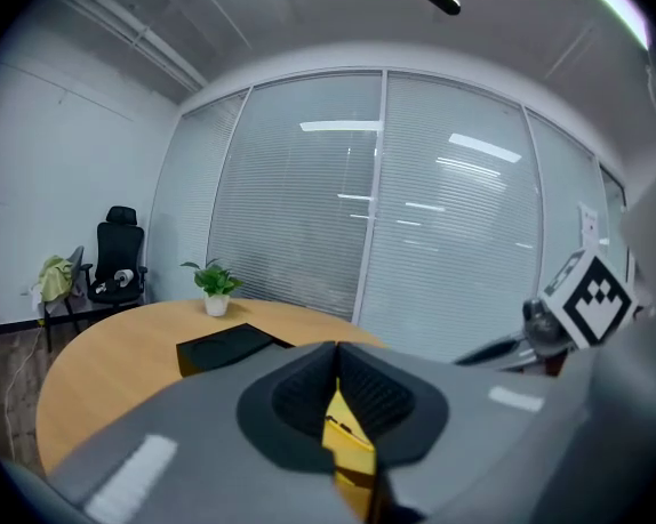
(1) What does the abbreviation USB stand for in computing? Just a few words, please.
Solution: Universal Serial Bus
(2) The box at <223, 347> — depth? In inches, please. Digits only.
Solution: 12.5
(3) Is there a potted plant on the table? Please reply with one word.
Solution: Yes
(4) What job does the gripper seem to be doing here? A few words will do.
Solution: Handling a yellow object
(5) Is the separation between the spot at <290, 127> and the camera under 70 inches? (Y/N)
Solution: Y
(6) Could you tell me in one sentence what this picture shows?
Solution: A wide-angle view from a gripper with black fingers around something yellow, with a round wooden table, a potted plant, chairs and glass partitions with blinds behind it.
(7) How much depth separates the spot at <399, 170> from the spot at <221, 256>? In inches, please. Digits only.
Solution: 10.3
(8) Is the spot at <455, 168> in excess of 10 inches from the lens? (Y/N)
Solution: Y
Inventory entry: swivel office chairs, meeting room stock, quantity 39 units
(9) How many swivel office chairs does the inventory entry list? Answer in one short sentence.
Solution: The entry lists 39 units.
